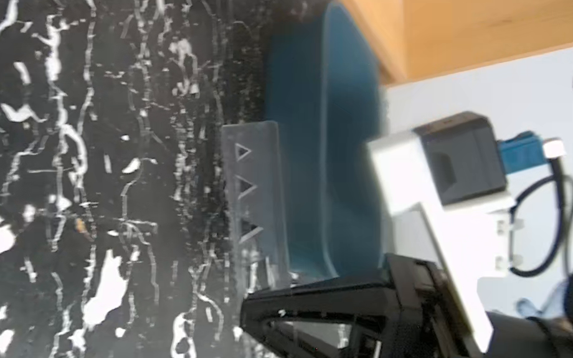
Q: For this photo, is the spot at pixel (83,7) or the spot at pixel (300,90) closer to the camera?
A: the spot at pixel (83,7)
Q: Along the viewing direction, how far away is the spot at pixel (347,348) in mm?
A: 262 millimeters
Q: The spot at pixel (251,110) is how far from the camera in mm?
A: 392 millimeters
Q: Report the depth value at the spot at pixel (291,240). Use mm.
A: 356 millimeters
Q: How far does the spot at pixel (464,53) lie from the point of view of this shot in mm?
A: 587 millimeters
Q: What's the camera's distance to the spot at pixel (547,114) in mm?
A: 789 millimeters
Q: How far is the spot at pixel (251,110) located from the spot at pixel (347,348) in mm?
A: 211 millimeters
